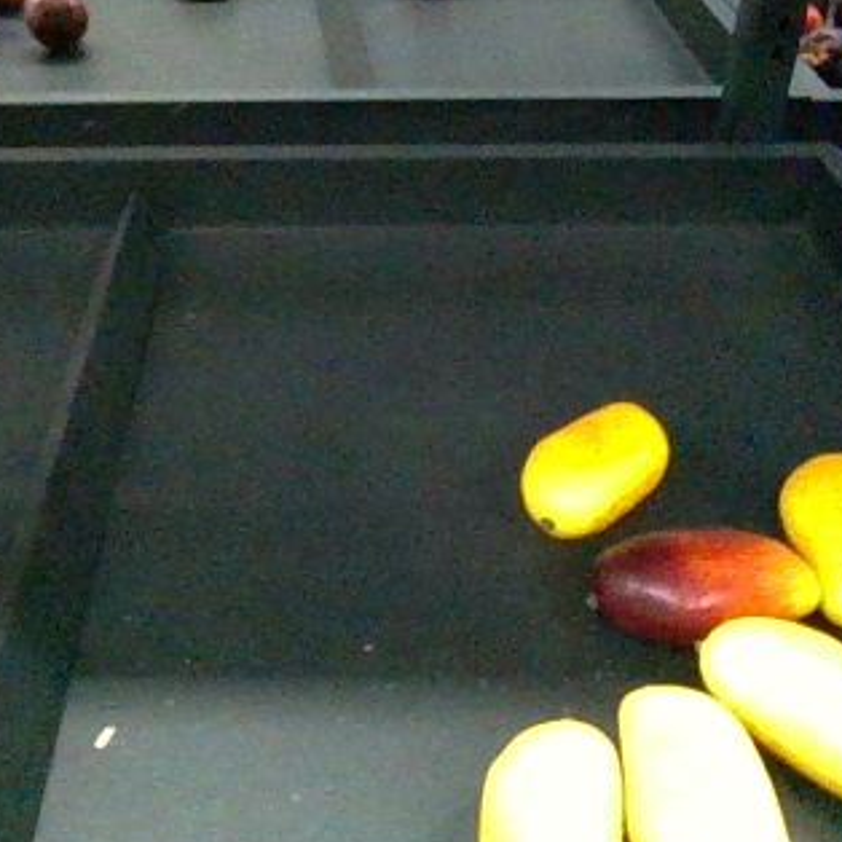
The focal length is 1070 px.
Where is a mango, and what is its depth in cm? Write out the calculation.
Position in the image: (602, 462)
Opposite edges: (571, 422), (619, 518)
Span in the image = √((619 - 571)² + (518 - 422)²) = 107 px
Physical span ≈ 6.5 cm
Depth = focal length · physical span / span in the image = 1070 · 6.5 / 107 = 65.0 cm
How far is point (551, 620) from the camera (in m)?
0.596
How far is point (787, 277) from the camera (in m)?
0.884
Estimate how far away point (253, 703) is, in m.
0.558
